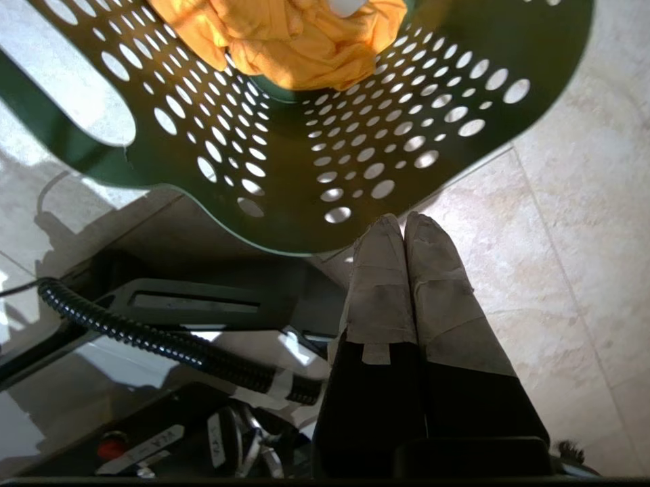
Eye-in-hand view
**quick q: the surface at (107,113) under 30 centimetres from the cam? Return a boolean.**
false

**hey which is further back, the surface at (196,393) or the surface at (154,257)**
the surface at (154,257)

**The surface at (15,201) is how far from the camera in centimetres?**
approx. 59.2 centimetres

**Tell me how far into the scene the surface at (74,233) sits, measured from the camera. Use centimetres.**
approx. 62.2 centimetres

**Given 26 centimetres, is the surface at (243,336) nearer the camera than that? Return a boolean.**
false

**How far is it from the surface at (15,201) over to the surface at (107,113) in centimetres?**
approx. 17.3 centimetres

